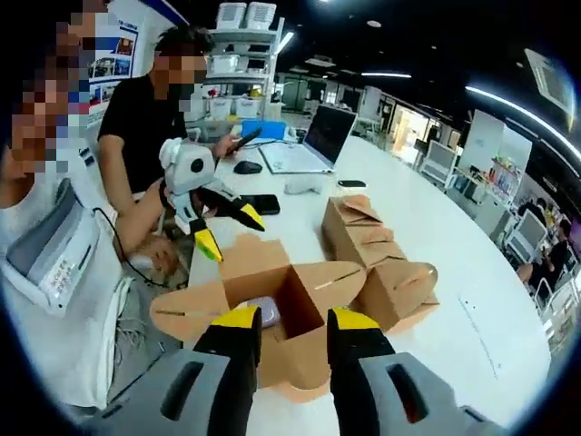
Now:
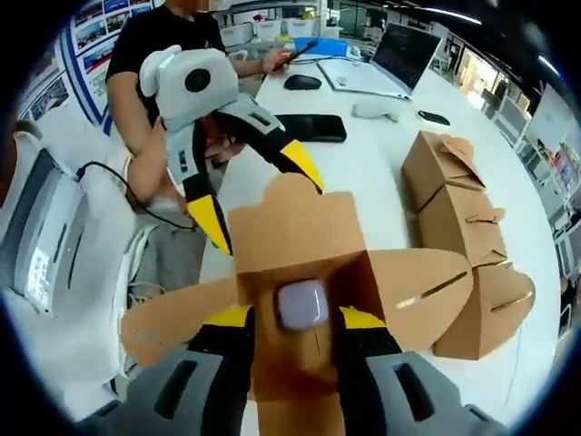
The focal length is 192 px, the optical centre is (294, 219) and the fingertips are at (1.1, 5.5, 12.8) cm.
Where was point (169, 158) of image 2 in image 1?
[177, 210]
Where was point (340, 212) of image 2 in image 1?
[274, 247]
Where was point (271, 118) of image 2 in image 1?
[233, 192]
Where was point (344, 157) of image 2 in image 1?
[278, 224]
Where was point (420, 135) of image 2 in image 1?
[330, 201]
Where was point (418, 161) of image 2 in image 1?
[329, 218]
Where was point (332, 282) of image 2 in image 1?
[277, 297]
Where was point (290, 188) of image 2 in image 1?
[247, 236]
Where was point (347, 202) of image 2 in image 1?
[277, 244]
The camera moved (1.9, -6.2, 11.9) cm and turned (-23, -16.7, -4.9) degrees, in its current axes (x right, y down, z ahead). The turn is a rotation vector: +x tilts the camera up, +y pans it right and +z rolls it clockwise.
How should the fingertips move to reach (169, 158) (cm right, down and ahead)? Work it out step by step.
In image 1: (177, 210)
Lens distortion: large, but it mostly cancels out here
Without the rotation = (177, 210) rotated by (23, 16.7, 4.9) degrees = (240, 125)
Shift in x = 240 − 169 = 71 px
Pixels from centre = 240 − 294 = -54 px
Depth = (focal length × move right − pixels from centre × move ahead) ÷ shift = (192 × 1.9 − (-54) × 11.9) ÷ 71 = (364.8 − (-642.6)) ÷ 71 = 1007.4 ÷ 71 = 14.2 cm
Right of the camera ≈ -11.5 cm
Down from the camera ≈ -5.6 cm
From the fingertips = (right, down, depth) − fingertips = (-11.5, -5.6, 14.2) − (1.1, 5.5, 12.8) = (-12.6, -11.1, 1.4) cm
If I closed now, would that point be between the fingertips? no
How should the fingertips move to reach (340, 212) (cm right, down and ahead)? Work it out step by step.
In image 1: (274, 247)
Lens distortion: small
Without the rotation = (274, 247) rotated by (23, 16.7, 4.9) degrees = (332, 169)
Shift in y = 169 − 212 = -43 px
Pixels from centre = 169 − 219 = -50 px
Depth = (focal length × move down − pixels from centre × move ahead) ÷ shift = (192 × (-6.2) − (-50) × 11.9) ÷ (-43) = (-1190.4 − (-595)) ÷ (-43) = -595.4 ÷ (-43) = 13.8 cm
Right of the camera = (x − centre x) × depth ÷ focal length = (340 − 294) × 13.8 ÷ 192 = 3.3 cm
Down from the camera = (y − centre y) × depth ÷ focal length = (212 − 219) × 13.8 ÷ 192 = -0.5 cm
From the fingertips = (right, down, depth) − fingertips = (3.3, -0.5, 13.8) − (1.1, 5.5, 12.8) = (2.2, -6.0, 1.0) cm
If I closed now, would that point be between the fingertips? no
